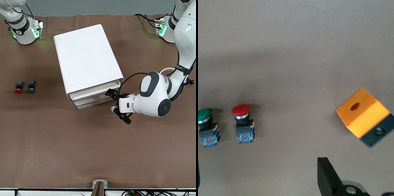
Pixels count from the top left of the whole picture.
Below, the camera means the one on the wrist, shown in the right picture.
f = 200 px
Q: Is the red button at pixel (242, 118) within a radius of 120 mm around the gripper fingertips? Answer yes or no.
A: No
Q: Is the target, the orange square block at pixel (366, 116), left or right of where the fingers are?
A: Right, no doubt.
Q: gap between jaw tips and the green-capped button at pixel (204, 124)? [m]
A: It's 0.291 m.
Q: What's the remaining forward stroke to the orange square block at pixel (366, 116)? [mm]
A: About 188 mm.
